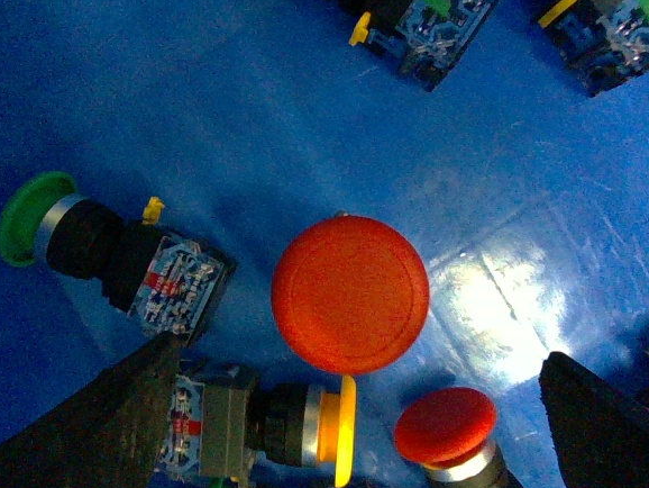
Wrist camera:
(1) I'd like the distance from the camera to the yellow button @ <295, 431>.
Solution: approximately 15.2cm
(2) I'd like the distance from the camera to the spot at pixel <24, 104>.
Solution: approximately 18.3cm
(3) I'd like the distance from the camera to the spot at pixel <540, 88>.
Solution: approximately 18.4cm
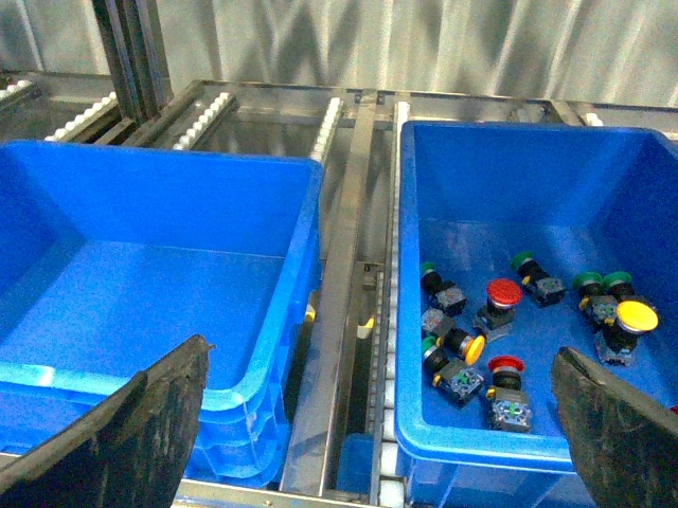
(4) I'd like the distance from the camera to the spot at pixel <414, 183>.
Solution: approximately 52.0cm
(5) I'd like the distance from the camera to the spot at pixel <355, 179>.
Solution: approximately 77.1cm
(6) I'd like the distance from the camera to the spot at pixel <180, 116>.
Solution: approximately 96.3cm
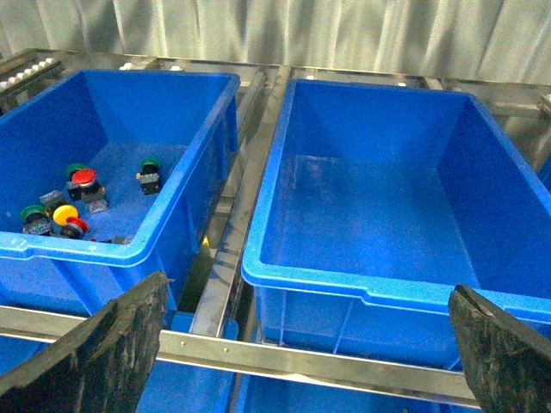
(7) I'd like the distance from the camera to the red button @ <83, 177>.
Solution: approximately 62.9cm
(8) I'd like the distance from the camera to the yellow button @ <65, 213>.
Solution: approximately 56.6cm
(9) I'd like the distance from the camera to the crate @ <77, 249>.
Solution: approximately 34.0cm
